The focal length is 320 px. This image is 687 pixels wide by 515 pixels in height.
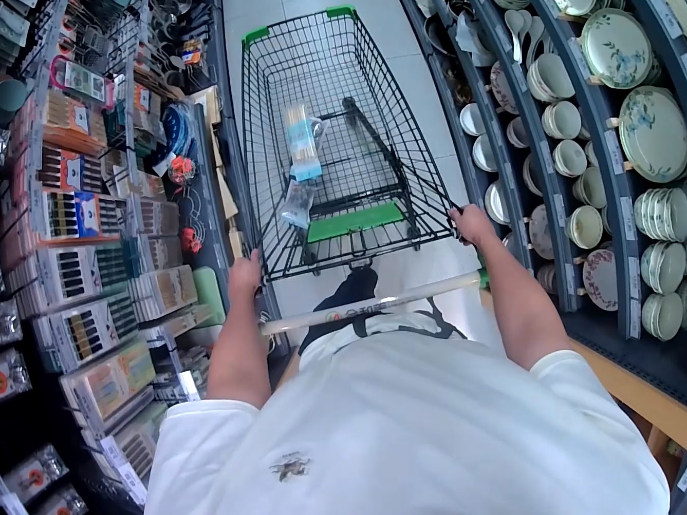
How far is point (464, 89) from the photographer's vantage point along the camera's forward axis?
49.78 inches

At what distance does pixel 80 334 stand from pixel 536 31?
1.54 metres

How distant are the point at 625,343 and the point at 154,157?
5.861 ft

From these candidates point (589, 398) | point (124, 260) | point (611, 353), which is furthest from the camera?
point (124, 260)

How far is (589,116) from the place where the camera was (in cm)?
52.6

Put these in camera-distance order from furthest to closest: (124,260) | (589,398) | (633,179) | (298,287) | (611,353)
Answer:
1. (298,287)
2. (124,260)
3. (611,353)
4. (633,179)
5. (589,398)

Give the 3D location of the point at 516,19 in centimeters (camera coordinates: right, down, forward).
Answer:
(57.5, -79.3, 71.7)

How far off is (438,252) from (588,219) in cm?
80.4

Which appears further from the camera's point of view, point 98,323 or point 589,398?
point 98,323

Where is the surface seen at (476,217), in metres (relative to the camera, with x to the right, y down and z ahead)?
(0.270, -0.080, 0.606)

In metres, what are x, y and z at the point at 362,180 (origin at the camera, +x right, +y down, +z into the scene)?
(0.068, -0.275, 1.110)

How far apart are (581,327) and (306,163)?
104.1 cm

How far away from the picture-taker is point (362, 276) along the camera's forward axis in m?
1.30

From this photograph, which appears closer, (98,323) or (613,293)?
(98,323)

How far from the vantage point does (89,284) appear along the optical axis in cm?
52.5

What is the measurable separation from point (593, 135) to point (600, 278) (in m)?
0.48

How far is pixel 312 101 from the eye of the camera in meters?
1.03

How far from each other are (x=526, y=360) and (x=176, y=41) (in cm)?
199.4

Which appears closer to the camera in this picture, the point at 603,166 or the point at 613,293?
the point at 603,166

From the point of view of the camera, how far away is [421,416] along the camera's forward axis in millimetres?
258

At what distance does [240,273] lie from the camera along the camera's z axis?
2.119 ft

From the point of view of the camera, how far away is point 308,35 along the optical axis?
0.83 metres

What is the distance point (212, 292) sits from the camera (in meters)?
1.14
